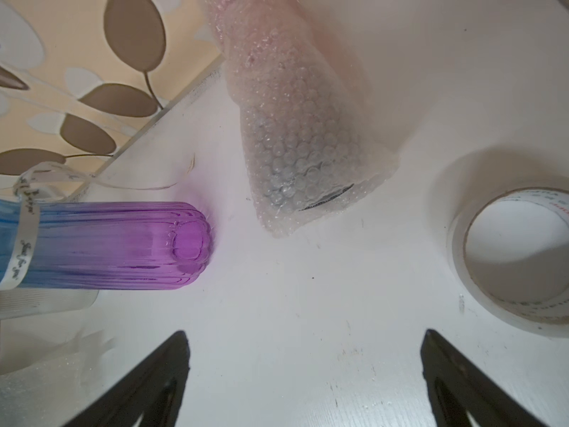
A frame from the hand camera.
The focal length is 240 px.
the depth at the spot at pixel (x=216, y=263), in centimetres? 31.8 cm
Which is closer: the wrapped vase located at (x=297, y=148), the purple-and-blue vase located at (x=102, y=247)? the wrapped vase
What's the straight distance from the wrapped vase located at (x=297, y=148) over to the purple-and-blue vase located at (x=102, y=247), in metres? 0.197 m
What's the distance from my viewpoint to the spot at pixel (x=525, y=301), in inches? 6.7 in
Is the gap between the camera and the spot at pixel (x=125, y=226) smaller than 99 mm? no
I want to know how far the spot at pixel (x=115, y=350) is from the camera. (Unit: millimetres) 393 mm
